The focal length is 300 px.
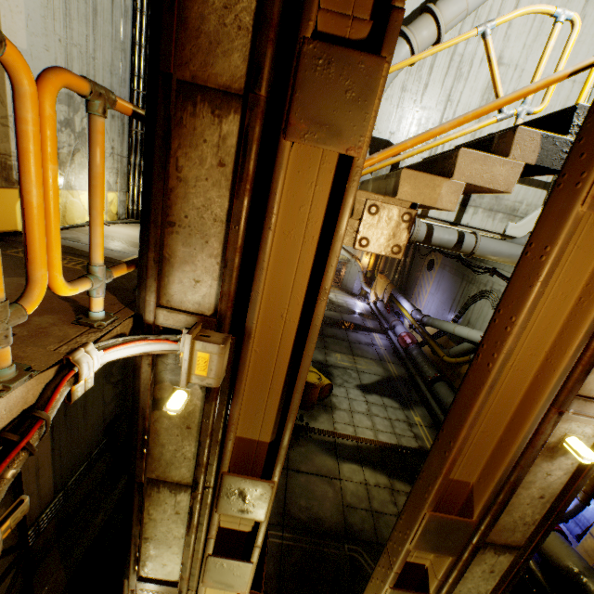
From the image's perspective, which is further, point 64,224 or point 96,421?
point 96,421

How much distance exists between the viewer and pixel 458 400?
93.6 inches

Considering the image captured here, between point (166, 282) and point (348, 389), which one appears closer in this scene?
point (166, 282)

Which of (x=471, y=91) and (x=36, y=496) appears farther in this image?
(x=471, y=91)

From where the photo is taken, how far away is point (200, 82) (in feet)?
5.39

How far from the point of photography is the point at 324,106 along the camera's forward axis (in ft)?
5.18

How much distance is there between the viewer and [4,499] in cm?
323

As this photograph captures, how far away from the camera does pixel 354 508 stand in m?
7.56

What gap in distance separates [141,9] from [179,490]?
20.5 ft

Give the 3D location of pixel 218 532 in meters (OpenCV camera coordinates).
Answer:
(-0.77, 2.31, 2.92)

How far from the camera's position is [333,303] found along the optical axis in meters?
22.8

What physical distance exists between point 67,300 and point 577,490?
4.23m

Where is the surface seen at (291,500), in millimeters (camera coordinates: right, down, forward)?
(-127, 5070, 7391)

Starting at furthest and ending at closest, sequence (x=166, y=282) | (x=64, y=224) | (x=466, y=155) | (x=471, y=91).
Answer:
(x=471, y=91), (x=64, y=224), (x=466, y=155), (x=166, y=282)

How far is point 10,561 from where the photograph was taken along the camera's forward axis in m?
3.53

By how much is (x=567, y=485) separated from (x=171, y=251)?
3.61 metres

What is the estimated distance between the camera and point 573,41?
141 inches

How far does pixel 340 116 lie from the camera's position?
159 cm

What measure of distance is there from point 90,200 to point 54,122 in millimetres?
455

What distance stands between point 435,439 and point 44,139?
10.6 ft

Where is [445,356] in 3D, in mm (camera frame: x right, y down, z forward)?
(6612, 2674, 13266)

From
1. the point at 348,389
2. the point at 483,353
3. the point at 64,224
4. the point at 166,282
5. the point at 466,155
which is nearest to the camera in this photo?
the point at 166,282

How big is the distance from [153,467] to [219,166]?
98.3 inches
